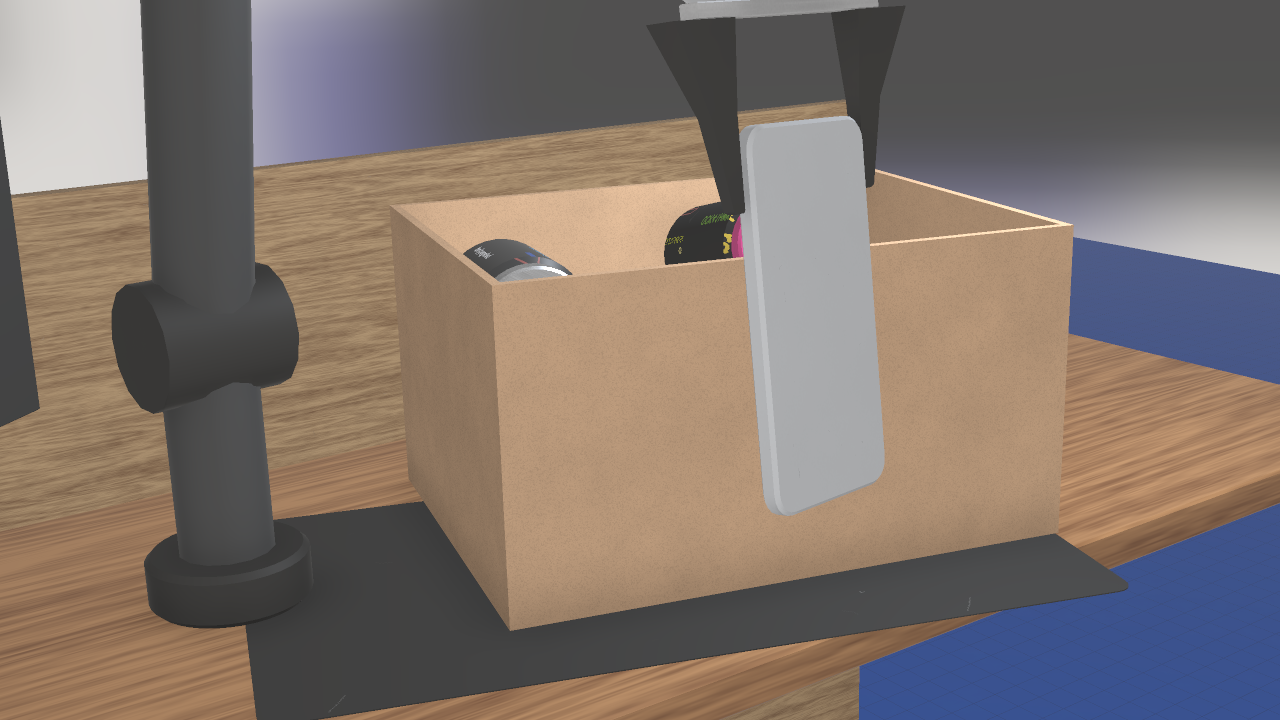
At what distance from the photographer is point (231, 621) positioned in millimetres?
979

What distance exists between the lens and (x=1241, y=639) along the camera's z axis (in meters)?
2.868

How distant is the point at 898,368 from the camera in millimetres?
1020

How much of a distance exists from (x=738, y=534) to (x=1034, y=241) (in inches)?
10.85

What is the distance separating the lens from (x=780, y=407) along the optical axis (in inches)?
22.29

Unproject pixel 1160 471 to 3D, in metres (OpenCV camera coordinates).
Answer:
(0.405, 0.087, 1.216)

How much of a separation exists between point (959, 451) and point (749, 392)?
0.545 ft

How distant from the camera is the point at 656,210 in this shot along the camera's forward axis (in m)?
1.251

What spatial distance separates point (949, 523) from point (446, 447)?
350mm

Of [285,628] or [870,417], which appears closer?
[870,417]

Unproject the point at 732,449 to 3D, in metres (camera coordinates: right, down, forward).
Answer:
(0.059, 0.057, 0.992)

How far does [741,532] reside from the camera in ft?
3.312

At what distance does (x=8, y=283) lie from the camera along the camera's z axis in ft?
3.794

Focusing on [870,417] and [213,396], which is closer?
[870,417]

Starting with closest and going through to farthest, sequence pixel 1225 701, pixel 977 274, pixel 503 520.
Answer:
pixel 503 520, pixel 977 274, pixel 1225 701

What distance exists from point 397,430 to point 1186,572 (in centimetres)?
213.7

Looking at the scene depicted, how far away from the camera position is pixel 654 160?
1.657 meters

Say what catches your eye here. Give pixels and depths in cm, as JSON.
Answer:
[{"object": "phone", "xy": [811, 311], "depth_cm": 57.7}]
